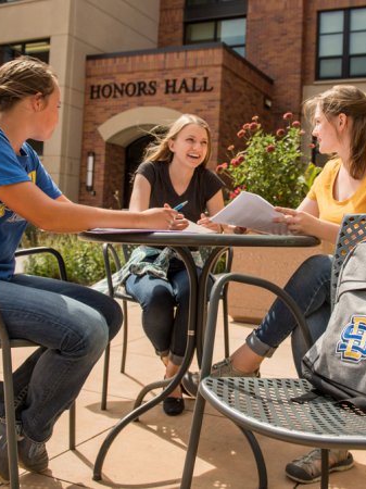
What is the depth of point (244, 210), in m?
2.318
